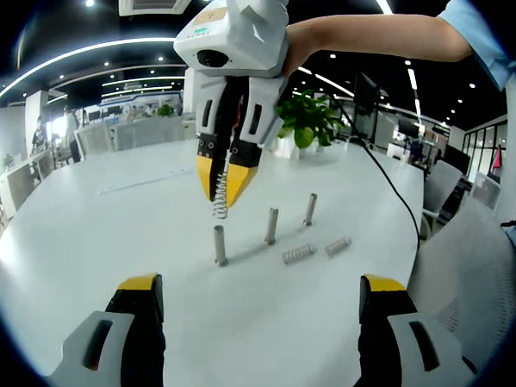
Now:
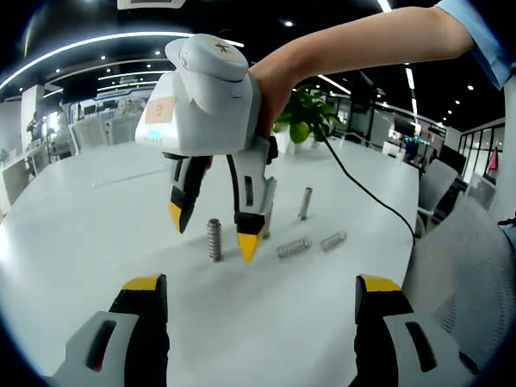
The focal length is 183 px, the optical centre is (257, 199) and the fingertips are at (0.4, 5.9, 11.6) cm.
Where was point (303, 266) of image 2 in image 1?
[308, 271]
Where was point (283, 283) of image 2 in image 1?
[288, 288]
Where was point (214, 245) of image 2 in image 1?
[219, 250]
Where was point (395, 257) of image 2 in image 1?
[400, 261]
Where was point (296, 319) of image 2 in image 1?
[301, 323]
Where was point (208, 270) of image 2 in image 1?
[212, 274]
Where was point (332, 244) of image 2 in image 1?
[336, 249]
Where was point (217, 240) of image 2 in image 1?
[222, 246]
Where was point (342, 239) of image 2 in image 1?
[347, 244]
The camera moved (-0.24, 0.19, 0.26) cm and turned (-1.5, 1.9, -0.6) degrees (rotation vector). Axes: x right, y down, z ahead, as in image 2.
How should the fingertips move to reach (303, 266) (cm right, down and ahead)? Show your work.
In image 1: (308, 271)
Lens distortion: small
Corrected for the turn = (308, 271) rotated by (1.5, -1.9, 0.6) degrees = (300, 265)
Parallax in x = 300 - 303 = -3 px, too small to triangulate
Depth: about 21.9 cm
Right of the camera: about 6.0 cm
Down from the camera: about 8.7 cm
From the fingertips = (right, down, depth) - fingertips = (6.0, 8.7, 21.9) - (0.4, 5.9, 11.6) = (5.6, 2.8, 10.3) cm
If I closed now, would that point be between the fingertips? no
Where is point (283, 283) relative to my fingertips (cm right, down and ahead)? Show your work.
In image 1: (288, 288)
Lens distortion: small
Corrected for the turn = (288, 288) rotated by (1.5, -1.9, 0.6) degrees = (281, 282)
Parallax in x = 281 - 283 = -2 px, too small to triangulate
Depth: about 19.4 cm
Right of the camera: about 3.0 cm
Down from the camera: about 9.7 cm
From the fingertips = (right, down, depth) - fingertips = (3.0, 9.7, 19.4) - (0.4, 5.9, 11.6) = (2.6, 3.8, 7.8) cm
If I closed now, would that point be between the fingertips? no
